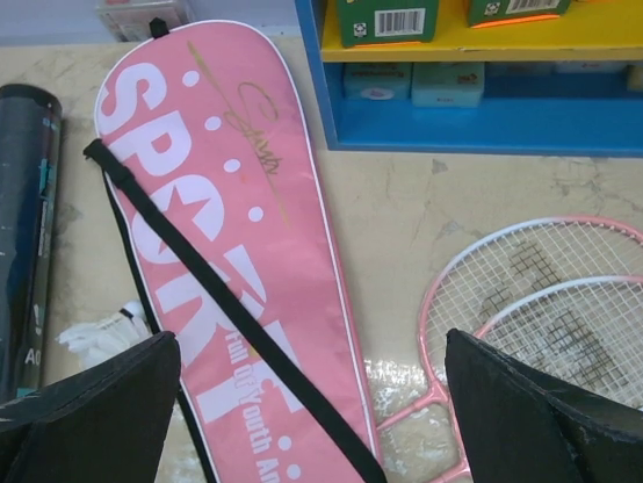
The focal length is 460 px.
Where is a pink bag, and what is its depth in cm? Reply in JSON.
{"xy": [199, 113], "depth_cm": 50.9}
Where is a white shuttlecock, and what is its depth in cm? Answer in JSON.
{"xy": [99, 341], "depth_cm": 41.8}
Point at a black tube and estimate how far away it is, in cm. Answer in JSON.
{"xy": [2, 331], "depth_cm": 43.3}
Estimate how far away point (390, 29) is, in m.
0.340
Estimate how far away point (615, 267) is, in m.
0.414
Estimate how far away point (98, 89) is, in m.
0.572
